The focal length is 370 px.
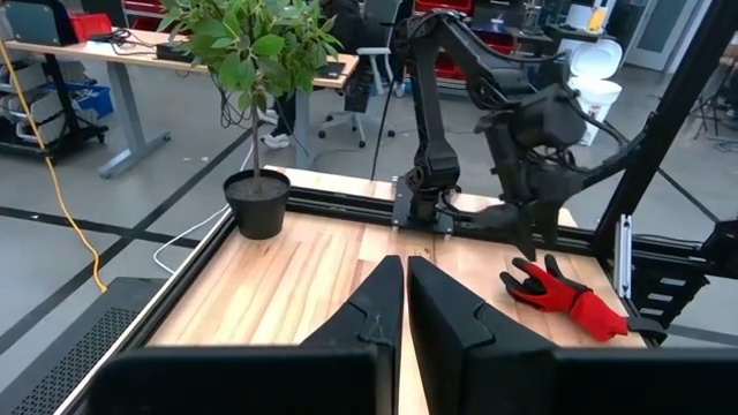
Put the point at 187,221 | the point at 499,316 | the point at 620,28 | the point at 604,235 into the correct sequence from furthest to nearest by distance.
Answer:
the point at 620,28 > the point at 187,221 > the point at 604,235 > the point at 499,316

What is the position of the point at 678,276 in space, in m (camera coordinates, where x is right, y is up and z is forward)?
(0.616, -0.131, 0.742)

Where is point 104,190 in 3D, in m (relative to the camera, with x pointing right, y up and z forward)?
(-1.639, 0.123, 2.264)

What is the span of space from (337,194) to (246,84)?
0.365m

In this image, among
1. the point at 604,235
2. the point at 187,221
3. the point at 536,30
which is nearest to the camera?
the point at 604,235

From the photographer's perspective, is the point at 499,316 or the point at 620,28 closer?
the point at 499,316

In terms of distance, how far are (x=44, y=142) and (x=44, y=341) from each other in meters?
1.556

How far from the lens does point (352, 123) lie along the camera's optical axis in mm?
3568

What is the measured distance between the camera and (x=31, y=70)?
222.4 cm

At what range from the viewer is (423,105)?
0.699 m

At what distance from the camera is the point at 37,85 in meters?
2.272

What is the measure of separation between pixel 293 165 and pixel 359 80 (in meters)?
0.781

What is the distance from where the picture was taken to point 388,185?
93.0cm

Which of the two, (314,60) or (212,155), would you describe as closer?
(314,60)

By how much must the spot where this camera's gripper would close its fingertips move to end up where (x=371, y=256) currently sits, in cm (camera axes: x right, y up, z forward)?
(-1.0, -6.6, 58.8)

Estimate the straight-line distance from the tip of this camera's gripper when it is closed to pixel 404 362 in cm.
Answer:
44.7

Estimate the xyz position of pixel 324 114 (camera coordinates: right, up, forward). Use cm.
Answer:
(-46.4, 94.0, 364.8)

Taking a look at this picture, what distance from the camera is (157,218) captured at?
208.8 centimetres

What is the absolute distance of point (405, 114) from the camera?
3991mm

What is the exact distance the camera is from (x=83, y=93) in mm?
2864

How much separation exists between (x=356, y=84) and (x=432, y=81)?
1710 millimetres

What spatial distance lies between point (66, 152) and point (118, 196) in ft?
2.390

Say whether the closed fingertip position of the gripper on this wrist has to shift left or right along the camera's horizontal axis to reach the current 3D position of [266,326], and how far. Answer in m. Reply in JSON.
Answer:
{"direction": "left", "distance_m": 0.163}

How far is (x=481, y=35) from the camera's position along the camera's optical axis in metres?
4.208

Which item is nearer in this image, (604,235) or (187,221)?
(604,235)

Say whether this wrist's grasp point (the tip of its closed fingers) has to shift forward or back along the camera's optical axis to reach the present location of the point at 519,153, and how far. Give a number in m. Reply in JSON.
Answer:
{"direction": "forward", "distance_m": 0.406}

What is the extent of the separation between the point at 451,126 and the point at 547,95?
3.481 metres
